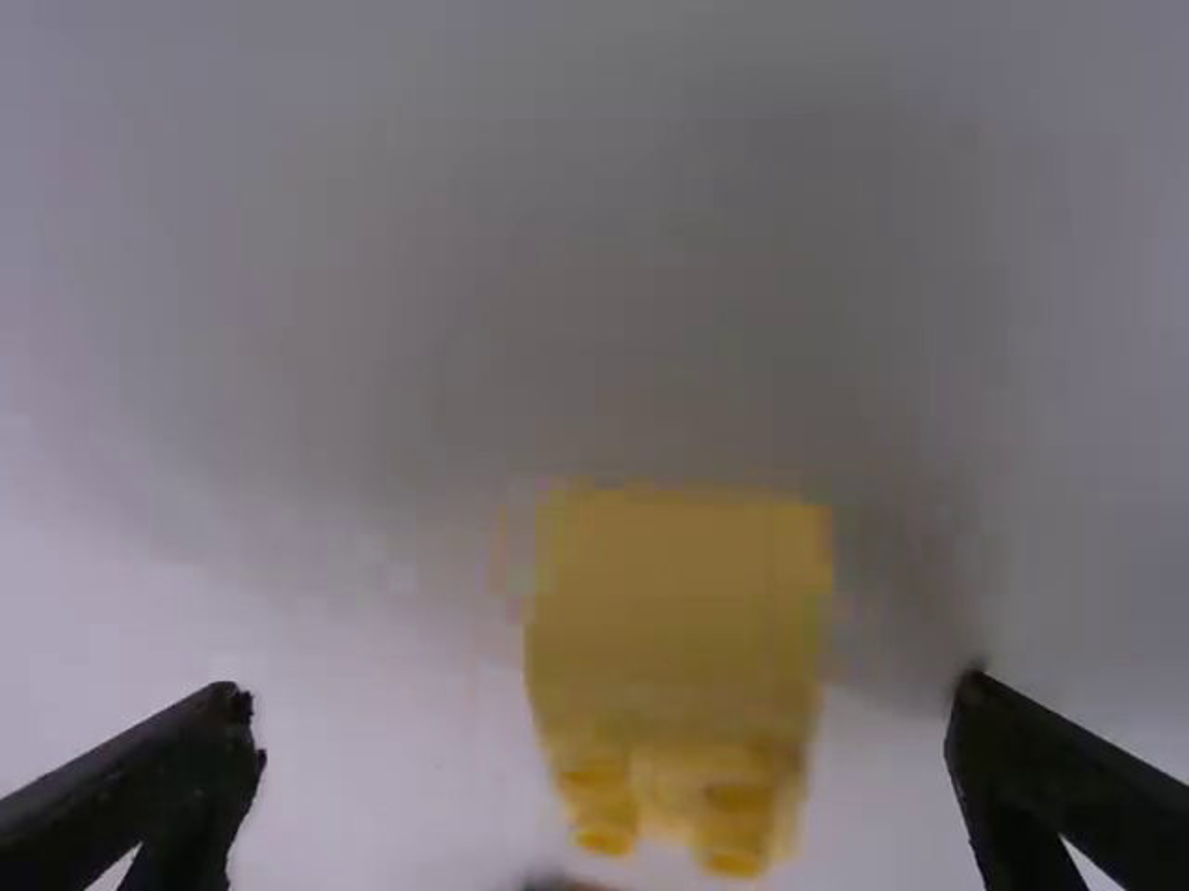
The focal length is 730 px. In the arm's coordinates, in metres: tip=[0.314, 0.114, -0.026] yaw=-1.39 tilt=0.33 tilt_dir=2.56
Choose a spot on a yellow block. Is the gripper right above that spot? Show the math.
Yellow block: at (680, 632)
Where the gripper would land: (602, 720)
Gap right in the picture ≈ 0.009 m
Gap up in the picture ≈ 0.022 m
Picture right, in the arm's axes = (cos(yaw), sin(yaw)) = (cos(-1.39), sin(-1.39)) = (0.180, -0.984)
Picture up, in the arm's axes = (-sin(yaw), cos(yaw)) = (0.984, 0.180)
Move = gap right × picture right + gap up × picture up = 0.009 × (0.180, -0.984) + 0.022 × (0.984, 0.180) = (0.023, -0.005) m
Target = tip + move = (0.314, 0.114) + (0.023, -0.005) = (0.337, 0.109) m
Length of the move = √(0.023² + (-0.005)²) = 0.024 m
Lined up (within 0.02 m)? 0.024 ≥ 0.02, so no
